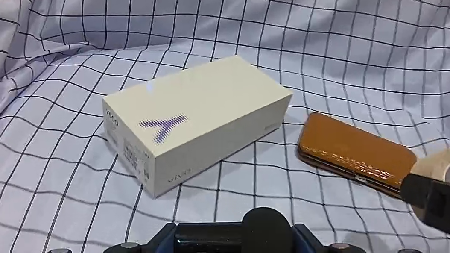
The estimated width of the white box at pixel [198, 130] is 103 millimeters.
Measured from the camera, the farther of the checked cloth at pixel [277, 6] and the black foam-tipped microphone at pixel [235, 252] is the checked cloth.
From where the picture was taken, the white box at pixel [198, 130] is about 266 millimeters away.
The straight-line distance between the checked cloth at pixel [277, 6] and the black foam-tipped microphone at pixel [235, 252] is 420 millimeters.
